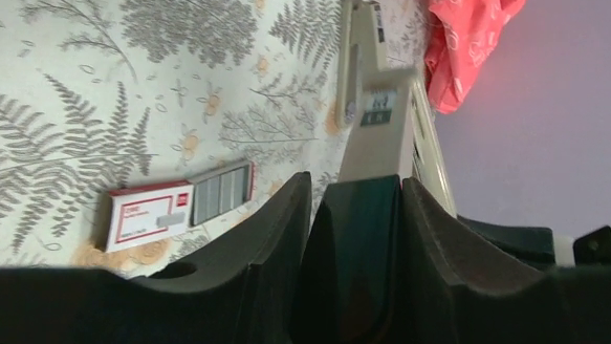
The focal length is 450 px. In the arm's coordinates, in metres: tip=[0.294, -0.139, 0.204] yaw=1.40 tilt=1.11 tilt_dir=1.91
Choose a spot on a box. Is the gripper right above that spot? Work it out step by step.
Box: at (152, 208)
Where the gripper would land: (356, 176)
Gap right in the picture ≈ 0.041 m (measured in the arm's xy plane; from this camera angle, the point appears left of the landing spot)
Gap up in the picture ≈ -0.104 m
Picture right, in the arm's axes = (cos(yaw), sin(yaw)) = (cos(1.40), sin(1.40)) = (0.170, 0.985)
Picture up, in the arm's axes = (-sin(yaw), cos(yaw)) = (-0.985, 0.170)
Move = gap right × picture right + gap up × picture up = 0.041 × (0.170, 0.985) + (-0.104) × (-0.985, 0.170) = (0.109, 0.023) m
Target = tip + move = (0.294, -0.139) + (0.109, 0.023) = (0.403, -0.116) m
Distance to move = √(0.109² + 0.023²) = 0.111 m
Lined up (within 0.02 m)? 0.111 ≥ 0.02, so no
